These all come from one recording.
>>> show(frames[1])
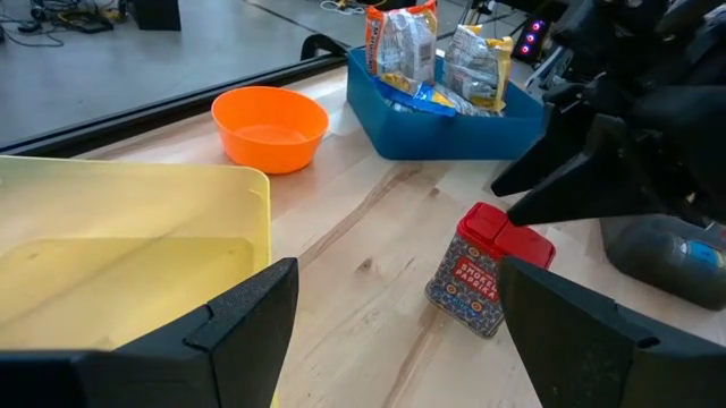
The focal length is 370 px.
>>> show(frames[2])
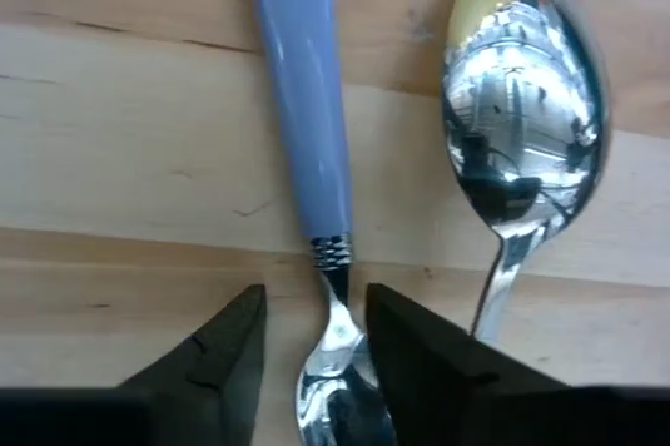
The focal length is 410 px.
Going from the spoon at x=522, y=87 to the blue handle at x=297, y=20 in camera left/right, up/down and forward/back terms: 5 centimeters left, 1 centimeter up and 0 centimeters back.
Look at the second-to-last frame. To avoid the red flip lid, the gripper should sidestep left.
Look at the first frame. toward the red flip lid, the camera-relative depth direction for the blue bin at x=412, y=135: closer
